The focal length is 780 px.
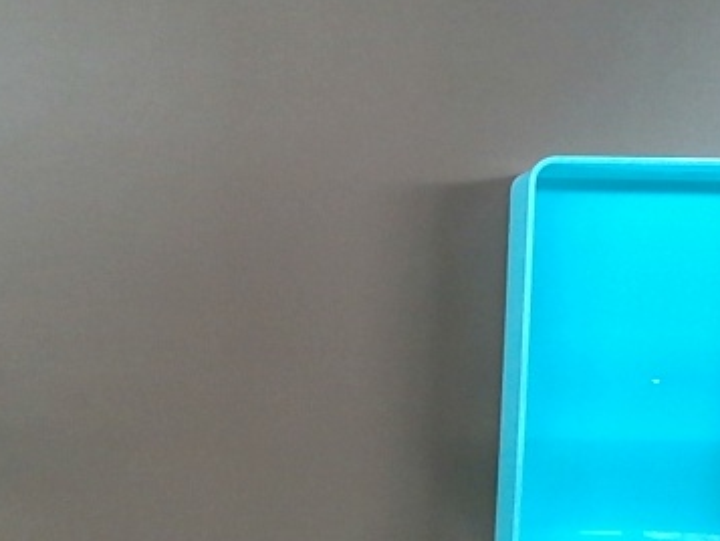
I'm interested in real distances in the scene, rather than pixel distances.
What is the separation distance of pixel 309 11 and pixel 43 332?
0.298 meters

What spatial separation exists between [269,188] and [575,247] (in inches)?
8.74

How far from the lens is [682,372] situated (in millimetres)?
572

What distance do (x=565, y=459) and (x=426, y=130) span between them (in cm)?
26.3

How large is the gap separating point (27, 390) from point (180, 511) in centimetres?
14.5

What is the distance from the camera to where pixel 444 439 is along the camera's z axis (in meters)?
0.576

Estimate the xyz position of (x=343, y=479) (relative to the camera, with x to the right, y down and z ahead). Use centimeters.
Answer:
(-1.2, 15.6, 57.9)

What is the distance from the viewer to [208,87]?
0.544 m

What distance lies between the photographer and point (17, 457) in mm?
575

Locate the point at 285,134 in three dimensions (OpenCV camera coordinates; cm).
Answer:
(-5.2, -9.5, 54.8)

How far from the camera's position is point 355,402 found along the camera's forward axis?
1.877ft

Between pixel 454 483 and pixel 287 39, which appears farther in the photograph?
pixel 454 483

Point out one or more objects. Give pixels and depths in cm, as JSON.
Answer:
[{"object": "cyan bin", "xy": [517, 388], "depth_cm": 48.2}]

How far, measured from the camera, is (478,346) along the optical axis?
0.568 m

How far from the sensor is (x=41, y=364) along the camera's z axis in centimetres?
56.6

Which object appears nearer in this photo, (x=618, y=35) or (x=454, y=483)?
(x=618, y=35)

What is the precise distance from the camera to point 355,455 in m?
0.577
